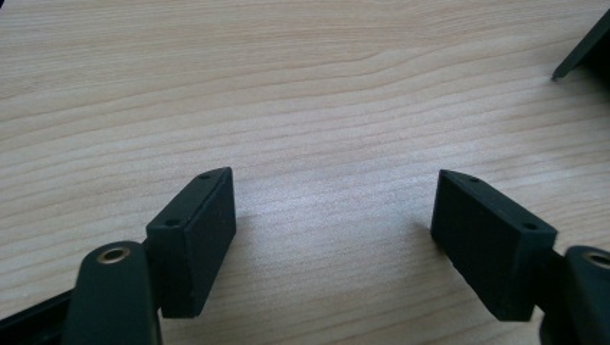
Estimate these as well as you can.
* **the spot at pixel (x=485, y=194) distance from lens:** 7.6 cm
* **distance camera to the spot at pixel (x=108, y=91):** 13.8 cm
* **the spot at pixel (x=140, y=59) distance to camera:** 14.8 cm
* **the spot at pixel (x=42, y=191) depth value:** 11.5 cm
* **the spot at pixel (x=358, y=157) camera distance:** 12.4 cm
